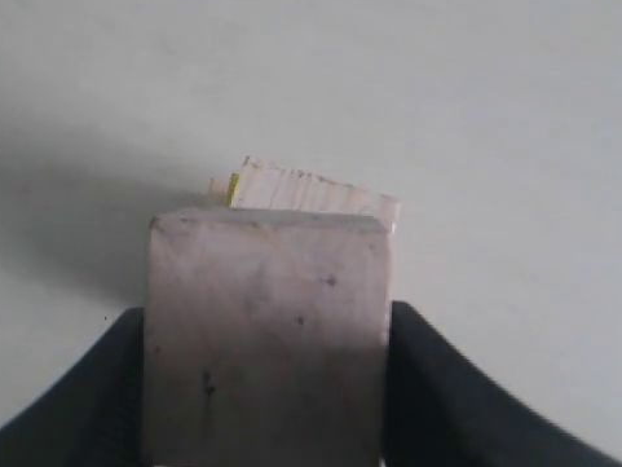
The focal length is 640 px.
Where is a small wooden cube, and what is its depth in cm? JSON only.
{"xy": [267, 313], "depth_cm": 9.9}
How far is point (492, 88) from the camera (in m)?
0.40
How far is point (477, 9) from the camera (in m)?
0.41
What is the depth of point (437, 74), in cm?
39.8
